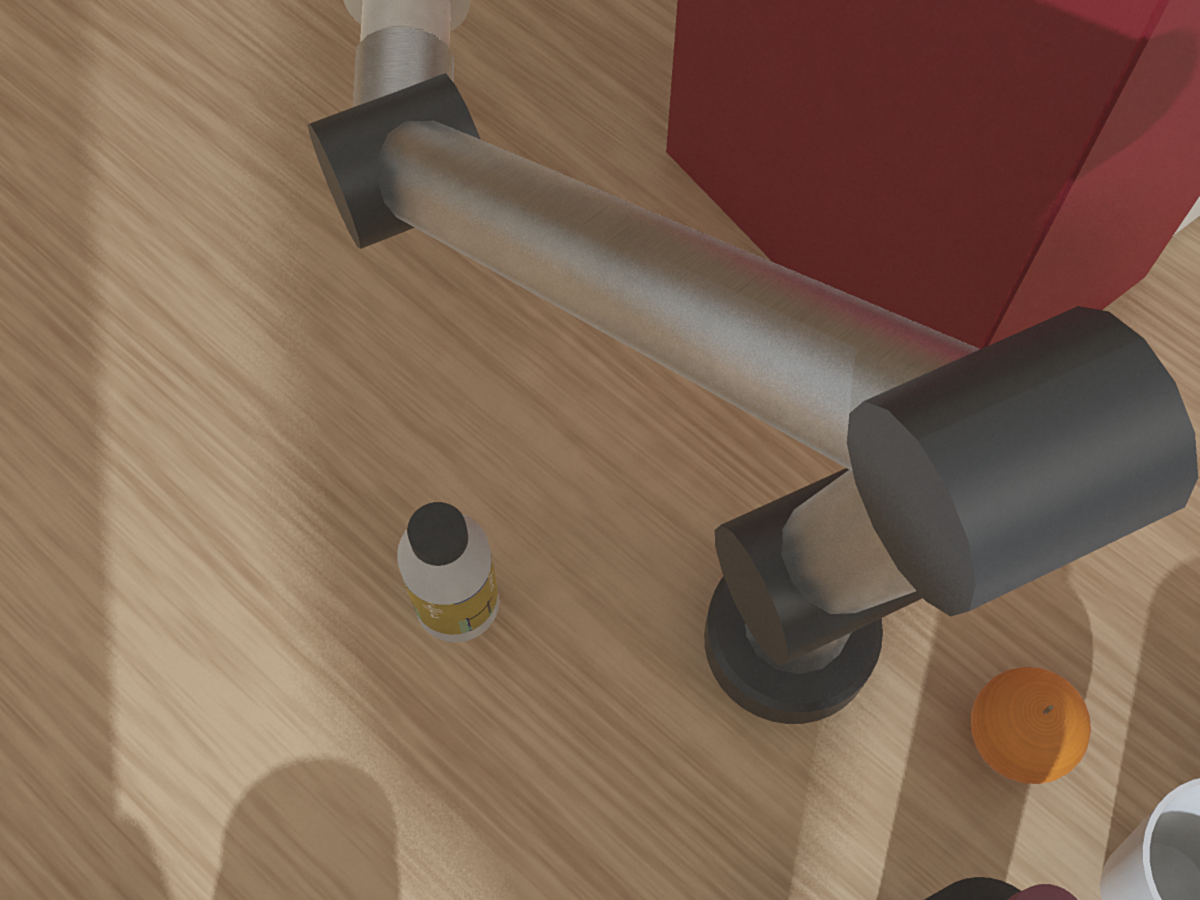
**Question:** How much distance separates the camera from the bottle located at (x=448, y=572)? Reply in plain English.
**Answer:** The distance from the camera to the bottle located at (x=448, y=572) comes out to 73.1 centimetres.

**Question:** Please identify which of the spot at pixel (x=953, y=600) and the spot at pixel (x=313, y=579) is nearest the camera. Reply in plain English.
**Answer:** Comparing how far the spot at pixel (x=953, y=600) and the spot at pixel (x=313, y=579) are from the camera, the nearer is the spot at pixel (x=953, y=600).

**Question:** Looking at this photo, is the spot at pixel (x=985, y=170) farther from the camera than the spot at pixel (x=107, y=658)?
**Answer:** no

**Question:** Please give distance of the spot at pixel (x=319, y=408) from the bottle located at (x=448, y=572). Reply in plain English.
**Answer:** Between the spot at pixel (x=319, y=408) and the bottle located at (x=448, y=572), the distance is 19.5 centimetres.

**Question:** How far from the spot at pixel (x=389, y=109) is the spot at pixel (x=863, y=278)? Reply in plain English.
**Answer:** The 3D distance between the spot at pixel (x=863, y=278) and the spot at pixel (x=389, y=109) comes to 28.8 centimetres.

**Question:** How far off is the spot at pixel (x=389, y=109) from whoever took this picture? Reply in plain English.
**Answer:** The camera sees the spot at pixel (x=389, y=109) at a depth of 76.7 centimetres.

